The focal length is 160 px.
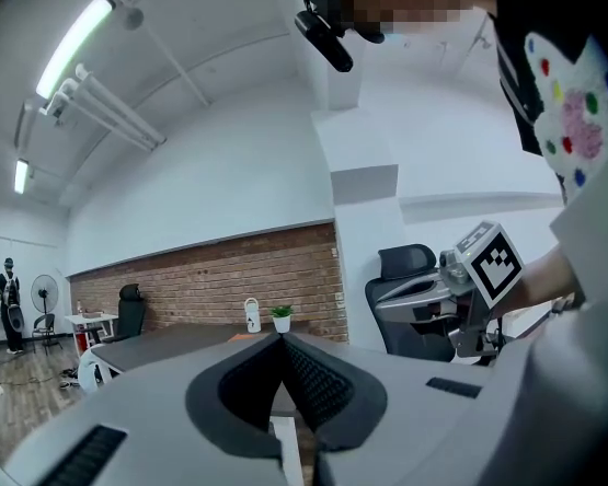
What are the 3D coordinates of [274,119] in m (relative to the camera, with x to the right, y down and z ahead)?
(-0.244, -1.121, 1.298)

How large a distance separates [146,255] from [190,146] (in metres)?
1.213

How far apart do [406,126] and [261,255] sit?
1.690m

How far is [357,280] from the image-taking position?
0.959m

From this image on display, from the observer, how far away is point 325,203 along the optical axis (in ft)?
3.684

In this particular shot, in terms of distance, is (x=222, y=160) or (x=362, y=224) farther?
(x=222, y=160)

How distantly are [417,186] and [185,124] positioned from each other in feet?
8.021

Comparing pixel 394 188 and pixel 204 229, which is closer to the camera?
pixel 394 188

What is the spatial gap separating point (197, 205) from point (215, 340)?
3.483ft

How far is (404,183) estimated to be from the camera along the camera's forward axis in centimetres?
112.1

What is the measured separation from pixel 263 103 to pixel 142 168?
1.617 m

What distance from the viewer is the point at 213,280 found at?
123.7 cm

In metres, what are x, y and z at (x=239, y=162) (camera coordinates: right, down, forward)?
(-0.522, -0.676, 1.240)

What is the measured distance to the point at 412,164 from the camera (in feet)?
3.749

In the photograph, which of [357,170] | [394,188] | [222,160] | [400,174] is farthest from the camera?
[222,160]

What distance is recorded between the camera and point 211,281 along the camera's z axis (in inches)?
48.65

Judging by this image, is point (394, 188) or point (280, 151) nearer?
point (394, 188)

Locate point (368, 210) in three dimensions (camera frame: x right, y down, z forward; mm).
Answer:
(413, -207, 1029)

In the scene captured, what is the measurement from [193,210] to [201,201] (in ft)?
0.330

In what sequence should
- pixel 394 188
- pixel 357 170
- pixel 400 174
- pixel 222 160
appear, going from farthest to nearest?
1. pixel 222 160
2. pixel 400 174
3. pixel 394 188
4. pixel 357 170

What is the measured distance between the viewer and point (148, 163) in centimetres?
139.2

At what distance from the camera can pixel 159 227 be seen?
1.217 m

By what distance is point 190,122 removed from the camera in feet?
4.688
